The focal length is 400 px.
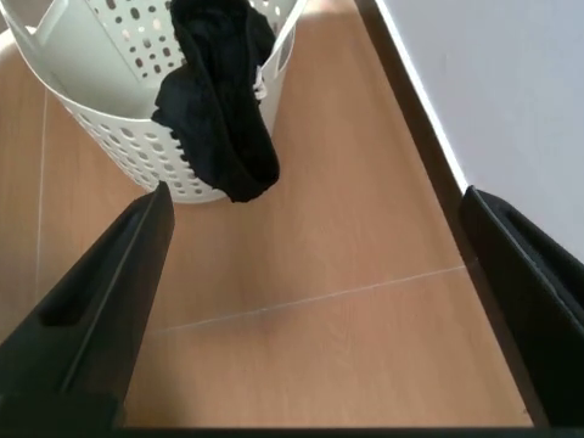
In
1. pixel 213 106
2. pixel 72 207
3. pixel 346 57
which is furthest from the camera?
pixel 346 57

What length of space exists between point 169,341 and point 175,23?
509mm

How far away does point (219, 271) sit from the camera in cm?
74.9

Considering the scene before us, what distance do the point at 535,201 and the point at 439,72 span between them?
323mm

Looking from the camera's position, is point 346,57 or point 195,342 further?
point 346,57

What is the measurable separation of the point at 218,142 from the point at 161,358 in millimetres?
426

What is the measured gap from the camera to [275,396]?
2.163 ft

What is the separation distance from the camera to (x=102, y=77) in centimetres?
74.1

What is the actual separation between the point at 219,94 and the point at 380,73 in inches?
25.06

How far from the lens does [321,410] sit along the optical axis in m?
0.653

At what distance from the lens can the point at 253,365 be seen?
2.228 feet

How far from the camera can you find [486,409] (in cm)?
66.1

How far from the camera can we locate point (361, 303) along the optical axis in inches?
28.83

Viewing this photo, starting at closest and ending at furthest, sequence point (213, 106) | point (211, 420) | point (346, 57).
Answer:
point (213, 106), point (211, 420), point (346, 57)

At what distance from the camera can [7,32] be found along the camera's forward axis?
94.6 centimetres

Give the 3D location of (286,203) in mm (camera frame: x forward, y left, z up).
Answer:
(815, 11, 31)

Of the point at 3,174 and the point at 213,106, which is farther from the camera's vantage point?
the point at 3,174

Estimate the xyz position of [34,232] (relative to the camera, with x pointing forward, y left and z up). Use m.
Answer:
(0.767, 0.509, -0.028)

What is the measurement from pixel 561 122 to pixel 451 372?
43.9 centimetres

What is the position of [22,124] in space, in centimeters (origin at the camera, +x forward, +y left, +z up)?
(87.5, 60.9, 21.3)

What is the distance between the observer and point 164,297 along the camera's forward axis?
2.376 ft

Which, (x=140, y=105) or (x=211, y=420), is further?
(x=140, y=105)

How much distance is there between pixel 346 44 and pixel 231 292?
698mm
